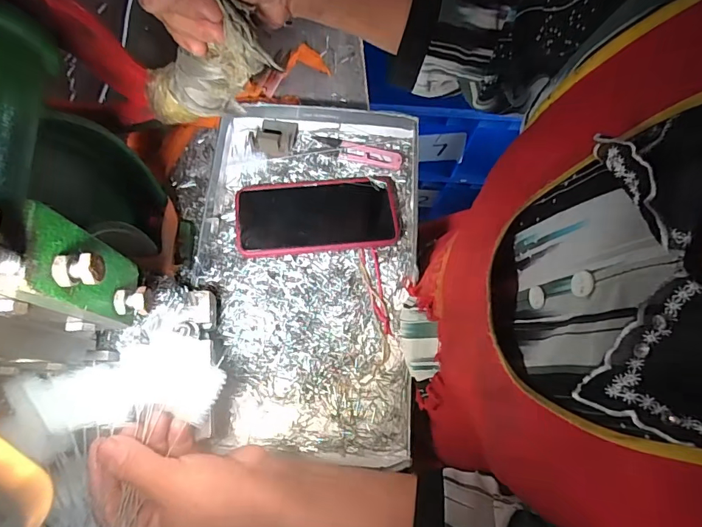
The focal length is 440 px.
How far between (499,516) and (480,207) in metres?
0.208

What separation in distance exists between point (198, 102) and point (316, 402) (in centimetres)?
27.5

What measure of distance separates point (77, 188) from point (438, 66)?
0.310 m

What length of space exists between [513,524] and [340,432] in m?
0.168

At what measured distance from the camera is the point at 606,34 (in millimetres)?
244

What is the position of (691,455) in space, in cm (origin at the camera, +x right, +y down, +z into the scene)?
(12.7, 7.2, 16.5)

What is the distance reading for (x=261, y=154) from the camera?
0.476 m

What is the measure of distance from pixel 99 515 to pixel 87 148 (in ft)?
0.832

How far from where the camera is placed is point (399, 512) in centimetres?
29.2

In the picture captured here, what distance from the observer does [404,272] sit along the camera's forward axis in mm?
452

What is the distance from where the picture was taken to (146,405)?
326mm

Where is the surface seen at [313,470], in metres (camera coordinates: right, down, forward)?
(-0.026, 0.142, 0.305)

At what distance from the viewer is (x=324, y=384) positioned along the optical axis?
16.29 inches

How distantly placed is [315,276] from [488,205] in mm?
193

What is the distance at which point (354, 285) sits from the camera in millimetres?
446

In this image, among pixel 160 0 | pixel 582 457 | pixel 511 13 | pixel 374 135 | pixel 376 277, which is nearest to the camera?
pixel 582 457

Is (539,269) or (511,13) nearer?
(539,269)

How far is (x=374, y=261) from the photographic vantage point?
0.453 m

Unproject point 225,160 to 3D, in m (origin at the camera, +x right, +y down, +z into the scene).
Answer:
(-0.137, -0.113, 0.482)

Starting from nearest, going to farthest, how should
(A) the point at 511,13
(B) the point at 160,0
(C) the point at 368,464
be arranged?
1. (B) the point at 160,0
2. (A) the point at 511,13
3. (C) the point at 368,464

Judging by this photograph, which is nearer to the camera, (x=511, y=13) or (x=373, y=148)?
(x=511, y=13)

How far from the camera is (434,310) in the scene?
0.367 meters
